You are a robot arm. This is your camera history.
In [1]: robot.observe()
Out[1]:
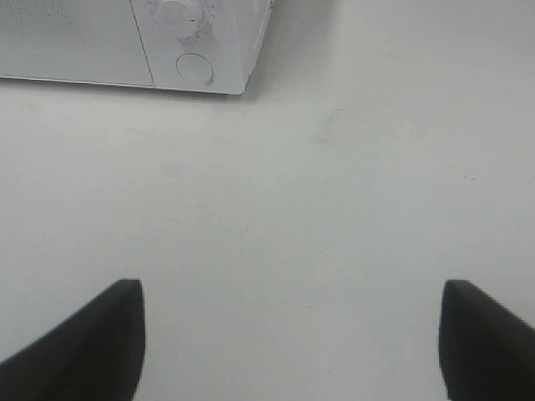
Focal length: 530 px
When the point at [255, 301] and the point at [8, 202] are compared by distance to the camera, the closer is the point at [255, 301].
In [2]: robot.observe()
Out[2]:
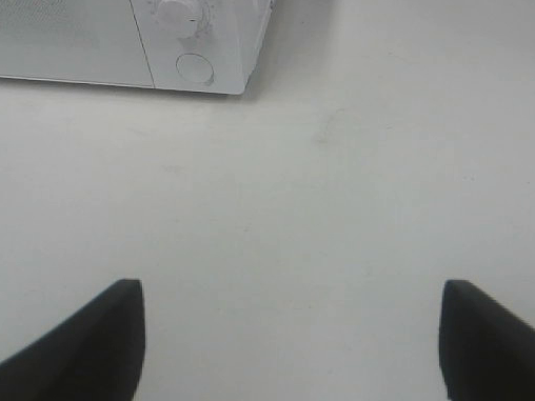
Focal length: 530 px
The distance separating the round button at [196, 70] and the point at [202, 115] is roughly 5 cm.
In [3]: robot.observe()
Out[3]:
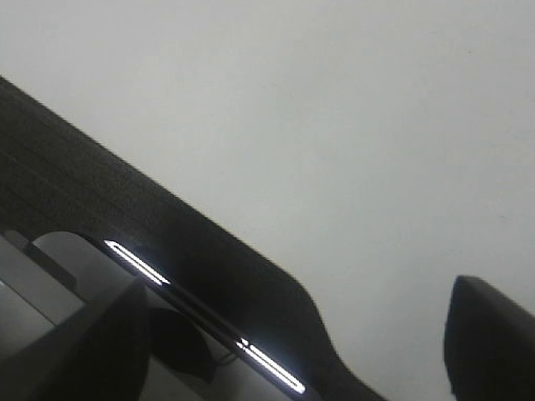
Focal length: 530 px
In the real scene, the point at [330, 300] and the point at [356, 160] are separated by 8 cm, point to point.
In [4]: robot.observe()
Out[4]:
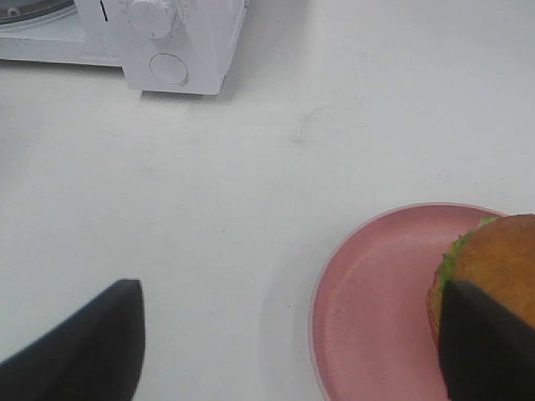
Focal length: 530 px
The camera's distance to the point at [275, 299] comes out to 40 cm.
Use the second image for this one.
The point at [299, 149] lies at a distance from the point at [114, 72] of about 20 cm.
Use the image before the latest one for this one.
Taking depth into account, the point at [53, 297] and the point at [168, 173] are 11 cm apart.
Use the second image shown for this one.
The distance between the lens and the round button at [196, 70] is 51 cm.
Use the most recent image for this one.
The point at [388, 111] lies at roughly 52 cm from the camera.
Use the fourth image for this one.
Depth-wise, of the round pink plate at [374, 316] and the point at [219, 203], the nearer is the round pink plate at [374, 316].
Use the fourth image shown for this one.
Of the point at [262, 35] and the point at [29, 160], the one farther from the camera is the point at [262, 35].
